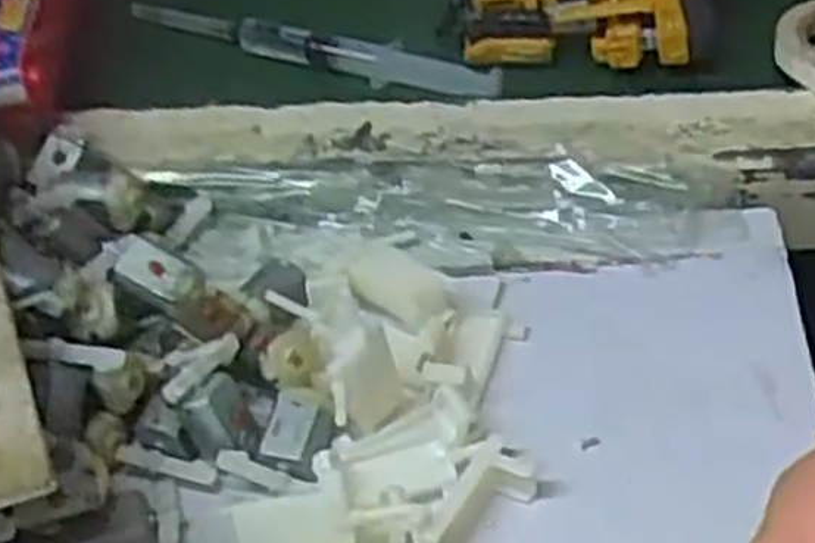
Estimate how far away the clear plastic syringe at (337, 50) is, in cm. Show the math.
Opposite edges: (134, 17), (502, 91)
Actual size ≈ 15.9 cm
Size in pixels = √((502 - 134)² + (91 - 17)²) = 375 px
Focal length ≈ 1160 px
Distance = focal length × actual size / size in pixels = 1160 × 15.9 / 375 = 49.2 cm
